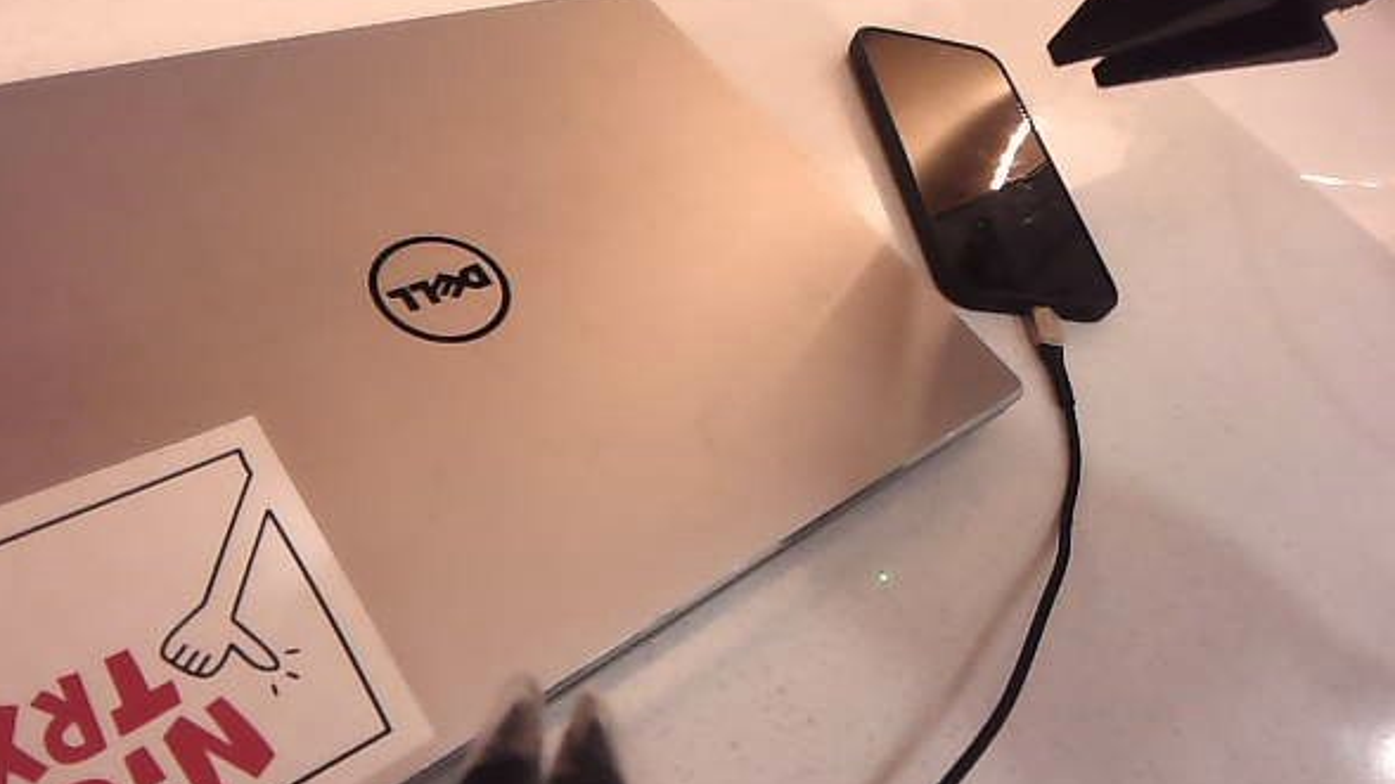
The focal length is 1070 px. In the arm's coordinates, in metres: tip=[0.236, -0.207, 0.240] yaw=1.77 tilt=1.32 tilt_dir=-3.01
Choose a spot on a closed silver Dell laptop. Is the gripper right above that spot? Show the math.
Closed silver Dell laptop: at (403, 306)
Spot straight below the gripper: below the picture
Gap right in the picture ~ -0.030 m
Gap up in the picture ~ 0.173 m
Picture right, in the arm's axes = (cos(yaw), sin(yaw)) = (cos(1.77), sin(1.77)) = (-0.198, 0.980)
Picture up, in the arm's axes = (-sin(yaw), cos(yaw)) = (-0.980, -0.198)
Move = gap right * picture right + gap up * picture up = -0.030 * (-0.198, 0.980) + 0.173 * (-0.980, -0.198) = (-0.164, -0.064) m
Goal = tip + move = (0.236, -0.207) + (-0.164, -0.064) = (0.072, -0.271) m
Distance to move = sqrt((-0.164)**2 + (-0.064)**2) = 0.176 m
Lined up (within 0.02 m)? 0.176 >= 0.02, so no
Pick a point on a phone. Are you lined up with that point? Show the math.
Phone: at (984, 176)
Spot straight below the gripper: below the picture
Gap right in the picture ~ 0.187 m
Gap up in the picture ~ 0.329 m
Picture right, in the arm's axes = (cos(yaw), sin(yaw)) = (cos(1.77), sin(1.77)) = (-0.198, 0.980)
Picture up, in the arm's axes = (-sin(yaw), cos(yaw)) = (-0.980, -0.198)
Move = gap right * picture right + gap up * picture up = 0.187 * (-0.198, 0.980) + 0.329 * (-0.980, -0.198) = (-0.359, 0.118) m
Goal = tip + move = (0.236, -0.207) + (-0.359, 0.118) = (-0.123, -0.089) m
Distance to move = sqrt((-0.359)**2 + 0.118**2) = 0.378 m
Lined up (within 0.02 m)? 0.378 >= 0.02, so no
